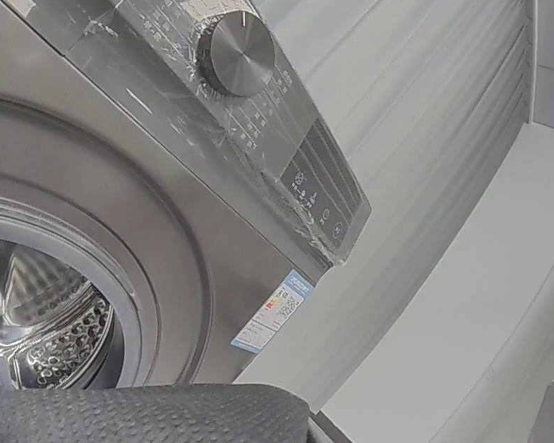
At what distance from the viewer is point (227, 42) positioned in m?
0.224

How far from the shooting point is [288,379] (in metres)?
1.871

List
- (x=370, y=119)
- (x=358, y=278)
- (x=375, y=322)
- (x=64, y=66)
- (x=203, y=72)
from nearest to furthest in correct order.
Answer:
(x=64, y=66)
(x=203, y=72)
(x=370, y=119)
(x=358, y=278)
(x=375, y=322)

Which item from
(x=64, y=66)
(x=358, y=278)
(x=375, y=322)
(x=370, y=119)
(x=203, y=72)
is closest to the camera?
(x=64, y=66)

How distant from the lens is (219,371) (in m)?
0.413

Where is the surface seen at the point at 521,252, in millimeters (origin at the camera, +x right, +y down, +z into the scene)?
(1699, 211, 2274)

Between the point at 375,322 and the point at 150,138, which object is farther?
the point at 375,322

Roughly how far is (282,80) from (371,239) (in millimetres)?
1478

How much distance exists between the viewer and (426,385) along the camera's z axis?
216.3cm

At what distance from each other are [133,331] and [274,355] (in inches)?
57.11

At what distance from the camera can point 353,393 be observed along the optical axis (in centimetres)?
231.4

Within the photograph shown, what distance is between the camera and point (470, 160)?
210.1 centimetres

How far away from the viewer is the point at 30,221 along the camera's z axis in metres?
0.212

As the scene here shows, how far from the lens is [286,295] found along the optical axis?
1.389ft

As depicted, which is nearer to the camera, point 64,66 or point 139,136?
point 64,66

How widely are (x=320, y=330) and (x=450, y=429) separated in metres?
1.227

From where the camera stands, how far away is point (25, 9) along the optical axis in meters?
0.153

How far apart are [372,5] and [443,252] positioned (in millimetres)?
1888

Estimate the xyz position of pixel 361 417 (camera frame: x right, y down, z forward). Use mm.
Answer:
(571, 1295, 2228)

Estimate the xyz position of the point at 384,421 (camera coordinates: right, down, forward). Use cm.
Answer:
(70.9, 129.9, 216.4)

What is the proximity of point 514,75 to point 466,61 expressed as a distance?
901mm

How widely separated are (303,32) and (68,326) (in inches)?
36.02

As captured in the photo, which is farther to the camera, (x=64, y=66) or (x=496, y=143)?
(x=496, y=143)
